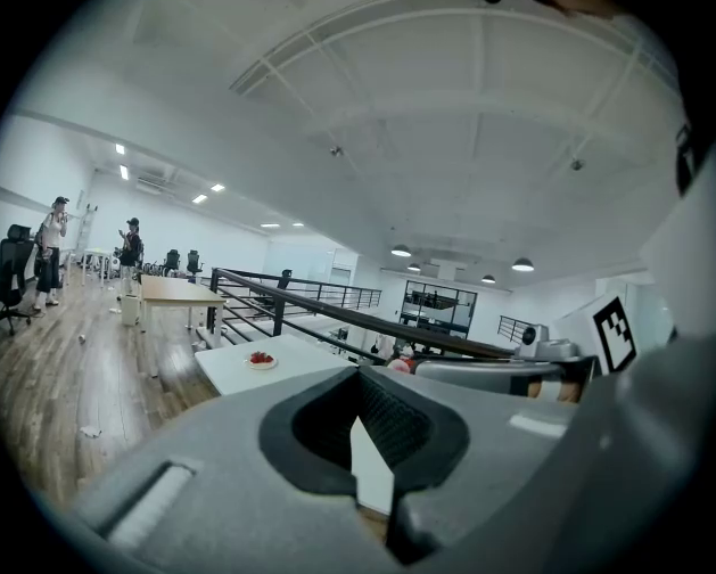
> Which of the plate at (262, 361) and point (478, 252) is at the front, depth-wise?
plate at (262, 361)
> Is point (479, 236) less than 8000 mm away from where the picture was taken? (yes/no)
yes
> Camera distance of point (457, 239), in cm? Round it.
579
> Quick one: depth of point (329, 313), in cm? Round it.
113
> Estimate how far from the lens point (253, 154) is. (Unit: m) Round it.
1.99
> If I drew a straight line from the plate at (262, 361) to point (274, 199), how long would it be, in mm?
2900
